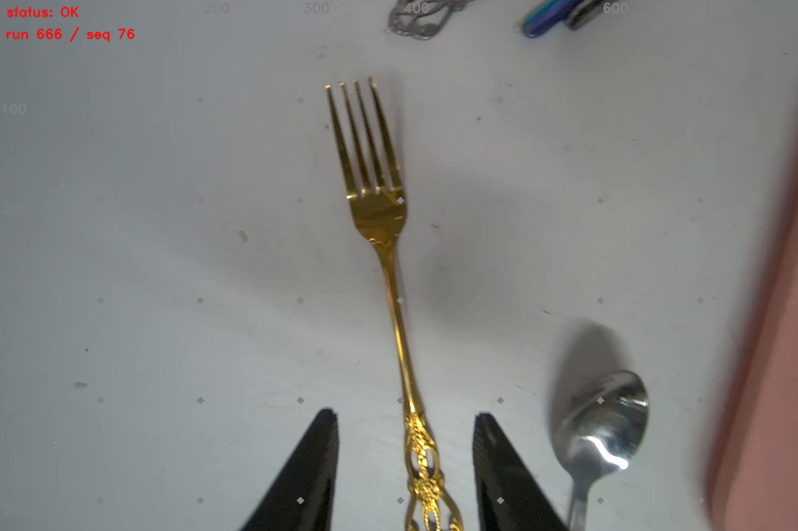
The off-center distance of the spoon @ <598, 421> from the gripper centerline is 80 mm to the right.
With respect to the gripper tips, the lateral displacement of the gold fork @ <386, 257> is 11 mm to the left.
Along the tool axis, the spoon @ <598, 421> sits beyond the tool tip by 34 mm.
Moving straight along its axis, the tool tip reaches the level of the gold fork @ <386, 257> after 79 mm.
